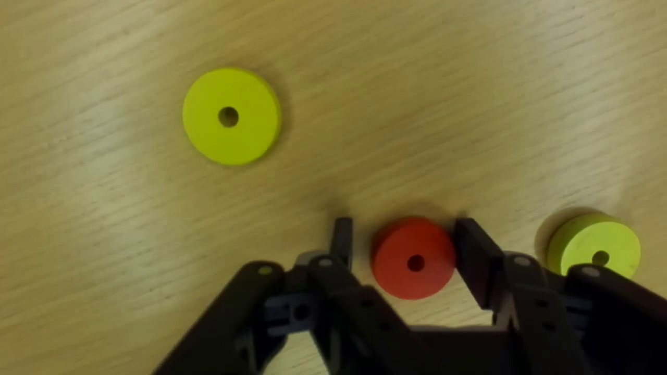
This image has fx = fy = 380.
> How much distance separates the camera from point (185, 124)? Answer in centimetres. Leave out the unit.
14.2
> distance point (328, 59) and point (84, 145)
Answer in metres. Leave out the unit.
0.103
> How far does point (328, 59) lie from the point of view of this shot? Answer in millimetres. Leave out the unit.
147
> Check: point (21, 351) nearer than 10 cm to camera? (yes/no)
no
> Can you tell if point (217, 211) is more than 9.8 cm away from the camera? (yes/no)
yes
